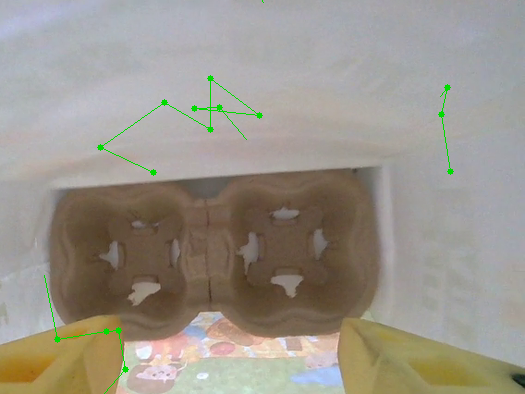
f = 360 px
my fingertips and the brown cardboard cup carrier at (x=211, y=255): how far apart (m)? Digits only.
0.142

